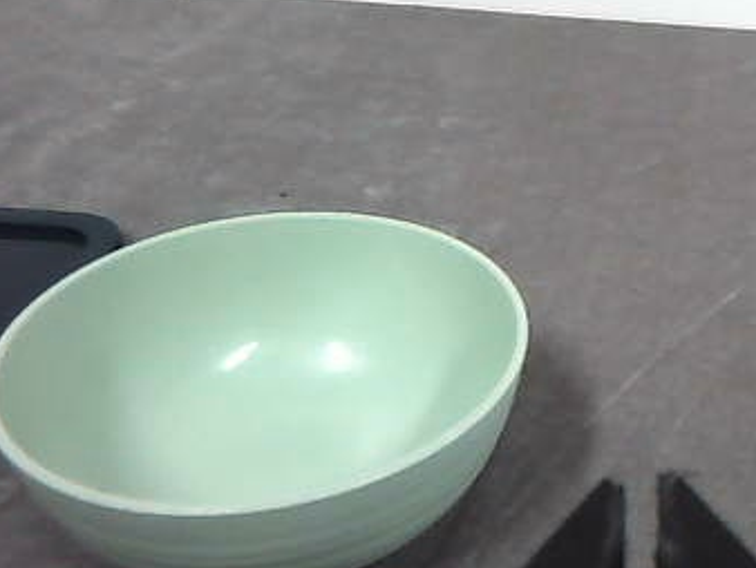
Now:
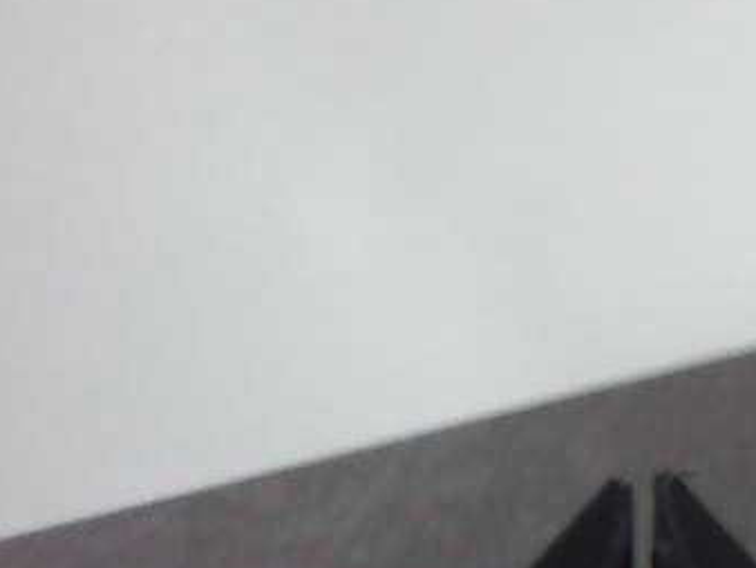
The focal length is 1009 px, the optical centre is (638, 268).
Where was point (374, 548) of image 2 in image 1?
[196, 85]
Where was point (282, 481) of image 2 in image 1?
out of view
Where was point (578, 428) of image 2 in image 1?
[449, 40]
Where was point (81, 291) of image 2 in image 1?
out of view
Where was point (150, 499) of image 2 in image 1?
out of view
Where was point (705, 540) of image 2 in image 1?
on the gripper
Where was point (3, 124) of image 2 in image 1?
out of view
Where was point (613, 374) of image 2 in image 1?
[501, 1]
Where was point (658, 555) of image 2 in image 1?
on the gripper
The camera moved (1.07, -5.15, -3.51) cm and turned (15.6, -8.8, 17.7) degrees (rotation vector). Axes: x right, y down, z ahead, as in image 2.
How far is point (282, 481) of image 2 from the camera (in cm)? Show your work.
In image 1: out of view, so can't triangulate
Depth by eye ≈ 76.7 cm
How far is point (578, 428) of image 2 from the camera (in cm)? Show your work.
In image 1: (449, 40)
Lens distortion: small
With the camera's turn undone = (449, 40) rotated by (-15.6, 8.8, -17.7) degrees = (590, 359)
Shift in y = 359 − 428 = -69 px
Pixels from centre = 359 − 268 = 91 px
Depth = (focal length × move down − pixels from centre × move ahead) / shift = (1009 × (-5.15) − 91 × (-3.51)) / (-69) = (-5196.35 − (-319.41)) / (-69) = -4876.94 / (-69) = 70.7 cm
